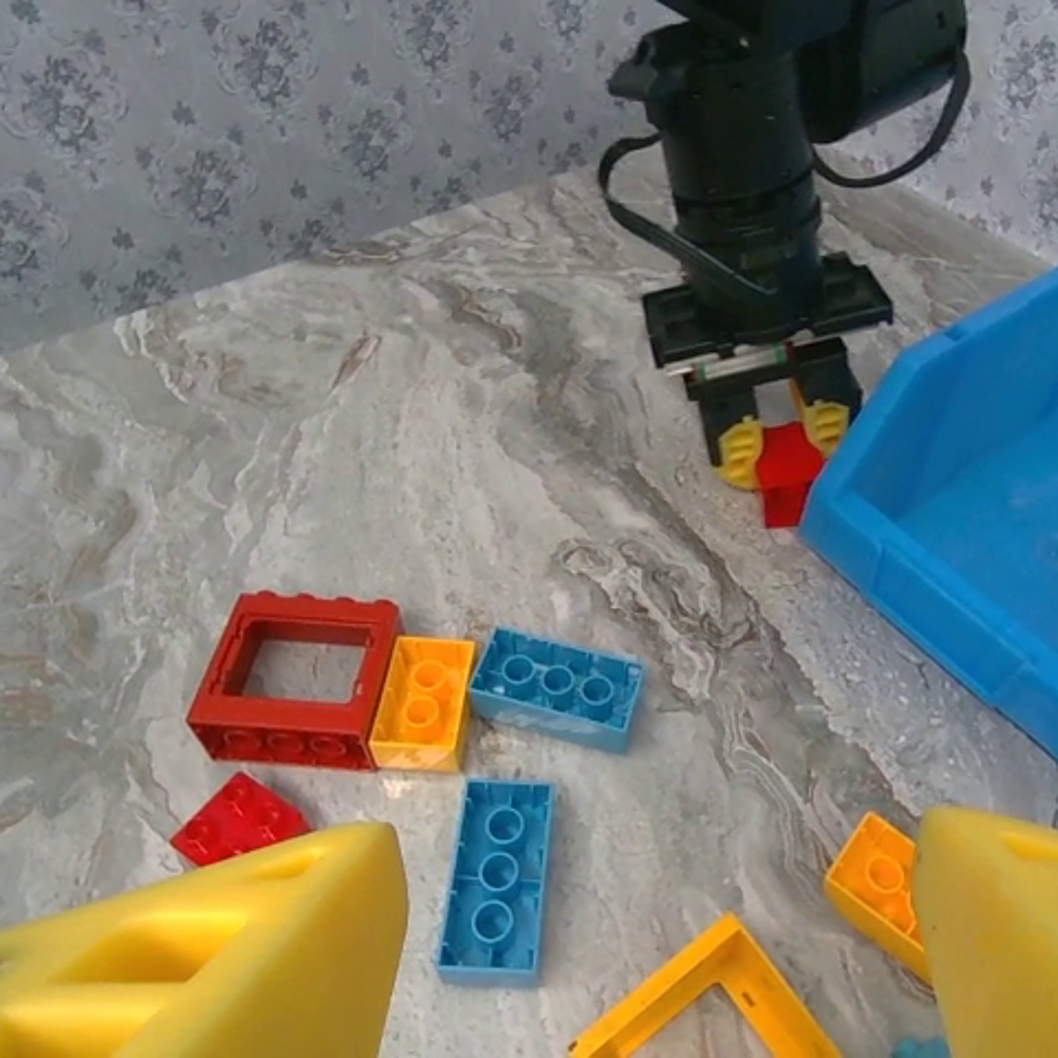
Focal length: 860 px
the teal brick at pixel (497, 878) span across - 3cm
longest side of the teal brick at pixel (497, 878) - 7cm
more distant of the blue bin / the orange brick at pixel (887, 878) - the blue bin
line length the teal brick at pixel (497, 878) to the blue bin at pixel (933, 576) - 20cm
